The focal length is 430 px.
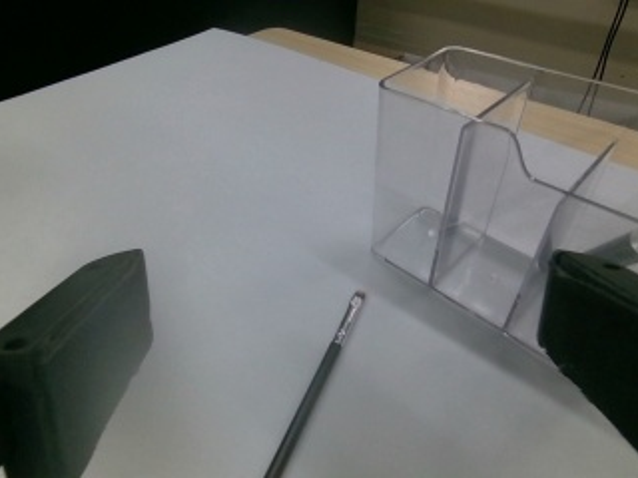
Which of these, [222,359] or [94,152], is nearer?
[222,359]

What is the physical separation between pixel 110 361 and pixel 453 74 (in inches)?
7.94

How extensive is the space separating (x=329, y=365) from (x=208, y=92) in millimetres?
313

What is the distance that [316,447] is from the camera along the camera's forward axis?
0.17m

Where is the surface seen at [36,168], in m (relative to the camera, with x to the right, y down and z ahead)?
(-0.219, -0.055, 0.327)

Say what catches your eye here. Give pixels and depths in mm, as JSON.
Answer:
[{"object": "holder", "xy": [503, 218], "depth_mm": 173}]

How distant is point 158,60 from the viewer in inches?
18.88

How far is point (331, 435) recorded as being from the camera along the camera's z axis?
0.18 metres

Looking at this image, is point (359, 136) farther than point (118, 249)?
Yes

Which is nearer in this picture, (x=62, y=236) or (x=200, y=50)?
(x=62, y=236)

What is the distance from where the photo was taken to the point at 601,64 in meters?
1.19

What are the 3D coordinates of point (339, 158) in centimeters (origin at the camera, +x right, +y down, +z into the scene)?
(1.5, -6.0, 32.4)

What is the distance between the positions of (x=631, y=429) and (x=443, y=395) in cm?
12.1

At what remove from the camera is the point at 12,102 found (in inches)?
16.21

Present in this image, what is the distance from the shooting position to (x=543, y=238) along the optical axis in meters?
0.17

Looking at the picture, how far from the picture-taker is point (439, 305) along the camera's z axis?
0.22 metres

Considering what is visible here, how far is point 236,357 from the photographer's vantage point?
0.668ft
